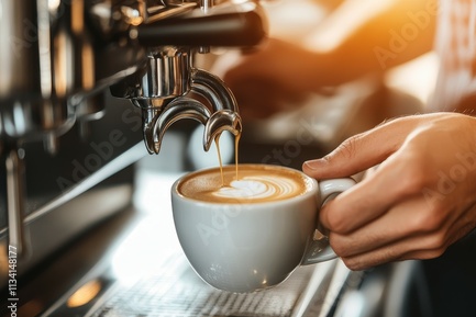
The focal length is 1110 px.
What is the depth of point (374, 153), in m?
0.77
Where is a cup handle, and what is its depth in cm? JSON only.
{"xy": [322, 238], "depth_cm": 73.9}
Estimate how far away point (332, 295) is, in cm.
79.8
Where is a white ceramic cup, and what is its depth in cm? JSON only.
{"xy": [253, 236], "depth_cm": 68.0}
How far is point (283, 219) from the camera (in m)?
0.69
